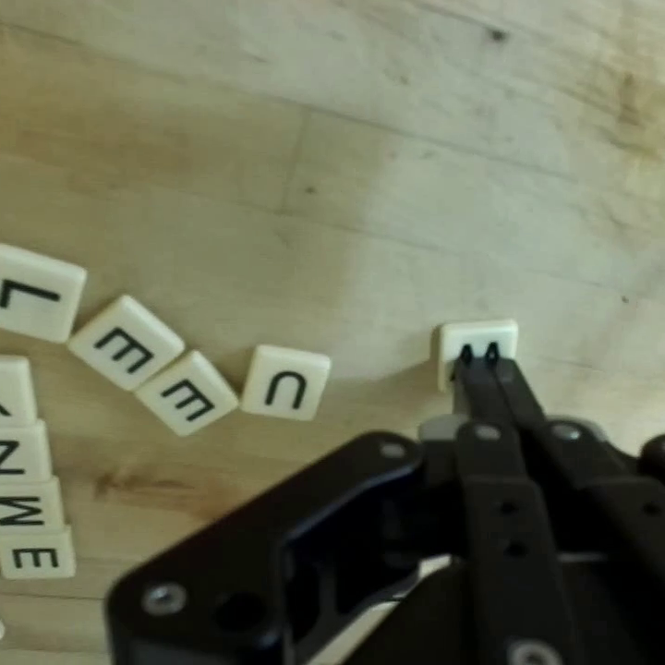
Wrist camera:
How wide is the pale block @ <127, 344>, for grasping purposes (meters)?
0.018 meters
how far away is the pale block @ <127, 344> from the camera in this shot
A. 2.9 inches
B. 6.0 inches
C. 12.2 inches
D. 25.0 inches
B. 6.0 inches
